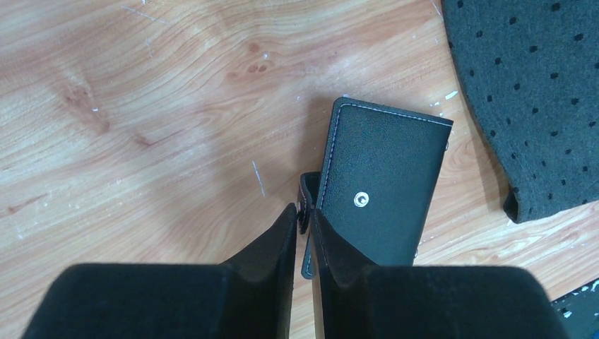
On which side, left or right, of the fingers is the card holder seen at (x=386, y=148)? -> right
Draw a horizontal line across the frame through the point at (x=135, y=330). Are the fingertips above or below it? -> above
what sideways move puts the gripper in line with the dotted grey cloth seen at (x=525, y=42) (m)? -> right 0.134
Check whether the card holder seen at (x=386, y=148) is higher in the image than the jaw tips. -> yes
